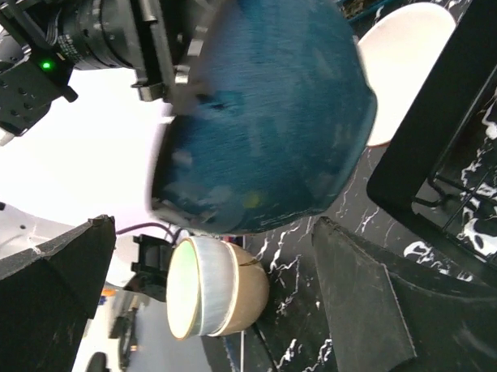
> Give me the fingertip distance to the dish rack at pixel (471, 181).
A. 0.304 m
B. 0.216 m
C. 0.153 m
B.
